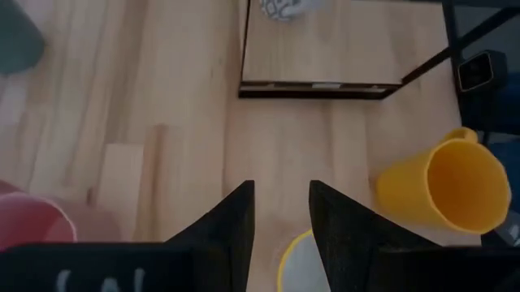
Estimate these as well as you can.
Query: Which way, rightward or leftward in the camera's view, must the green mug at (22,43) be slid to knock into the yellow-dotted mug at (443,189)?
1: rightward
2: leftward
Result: 1
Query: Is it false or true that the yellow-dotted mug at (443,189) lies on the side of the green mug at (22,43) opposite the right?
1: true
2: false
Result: 2
